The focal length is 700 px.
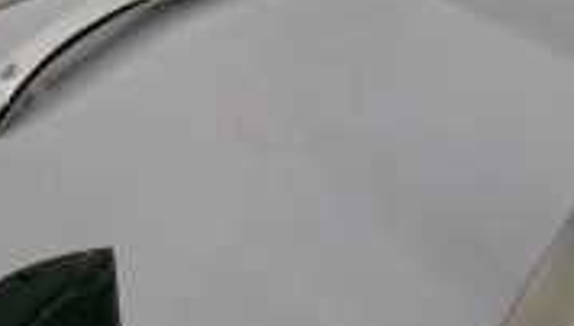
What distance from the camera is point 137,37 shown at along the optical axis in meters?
0.247

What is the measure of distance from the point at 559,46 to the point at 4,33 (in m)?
0.189

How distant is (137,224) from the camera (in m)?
0.191

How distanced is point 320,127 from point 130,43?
8.2 cm

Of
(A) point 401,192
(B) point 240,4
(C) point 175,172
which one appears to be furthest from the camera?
(B) point 240,4

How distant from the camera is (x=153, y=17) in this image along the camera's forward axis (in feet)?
0.829

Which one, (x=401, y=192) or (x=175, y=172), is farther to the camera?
(x=175, y=172)

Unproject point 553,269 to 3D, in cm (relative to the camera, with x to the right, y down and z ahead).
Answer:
(6.0, 2.4, 15.1)

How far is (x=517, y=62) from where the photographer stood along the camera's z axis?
0.648 feet

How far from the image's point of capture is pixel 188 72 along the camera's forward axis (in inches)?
8.98

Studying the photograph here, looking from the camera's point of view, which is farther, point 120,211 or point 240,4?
point 240,4

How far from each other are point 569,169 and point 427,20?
72mm

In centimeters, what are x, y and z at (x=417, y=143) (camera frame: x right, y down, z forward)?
(3.5, -0.5, 18.6)

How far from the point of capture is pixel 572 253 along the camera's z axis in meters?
0.152

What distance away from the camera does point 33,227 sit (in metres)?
0.200

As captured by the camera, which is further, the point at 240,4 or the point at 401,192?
the point at 240,4

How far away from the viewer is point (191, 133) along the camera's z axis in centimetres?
20.9

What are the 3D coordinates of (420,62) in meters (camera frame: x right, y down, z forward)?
(0.040, -0.029, 0.207)

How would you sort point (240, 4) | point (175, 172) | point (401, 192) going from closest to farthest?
point (401, 192) < point (175, 172) < point (240, 4)

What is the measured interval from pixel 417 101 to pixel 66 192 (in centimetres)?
10.2

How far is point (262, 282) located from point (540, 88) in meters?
0.092

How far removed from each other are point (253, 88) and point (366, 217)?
62 millimetres

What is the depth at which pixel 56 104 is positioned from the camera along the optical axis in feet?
0.762
